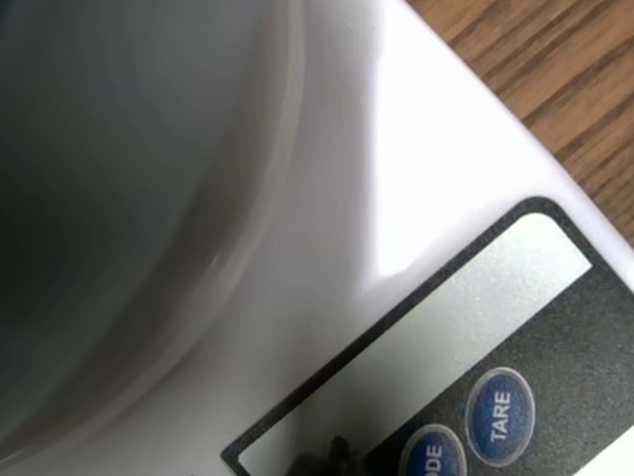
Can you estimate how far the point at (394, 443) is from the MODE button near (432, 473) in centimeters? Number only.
0.8
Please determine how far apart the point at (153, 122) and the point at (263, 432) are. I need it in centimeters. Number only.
5.4
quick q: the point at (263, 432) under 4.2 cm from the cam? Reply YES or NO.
NO
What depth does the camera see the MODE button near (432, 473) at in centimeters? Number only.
9.4
